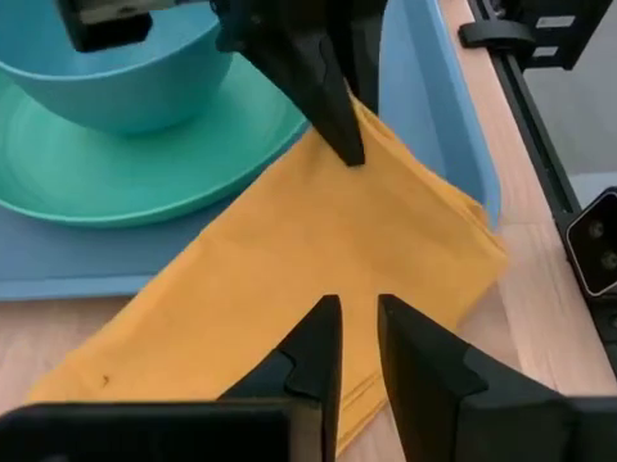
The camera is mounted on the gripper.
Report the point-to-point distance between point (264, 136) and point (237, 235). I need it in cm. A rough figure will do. 12
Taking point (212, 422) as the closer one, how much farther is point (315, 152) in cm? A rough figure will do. 14
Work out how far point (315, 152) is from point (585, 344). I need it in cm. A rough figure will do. 17
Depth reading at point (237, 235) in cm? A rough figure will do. 19
